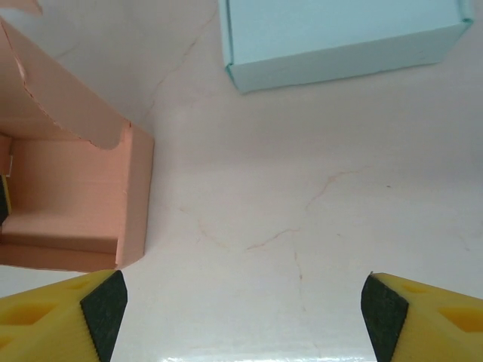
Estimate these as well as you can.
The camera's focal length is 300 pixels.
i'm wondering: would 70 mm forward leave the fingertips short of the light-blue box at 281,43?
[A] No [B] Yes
B
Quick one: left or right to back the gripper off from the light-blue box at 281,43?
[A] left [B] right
A
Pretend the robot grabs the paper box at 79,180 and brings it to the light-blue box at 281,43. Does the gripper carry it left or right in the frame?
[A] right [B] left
A
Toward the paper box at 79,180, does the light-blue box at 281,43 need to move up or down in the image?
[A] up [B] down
B
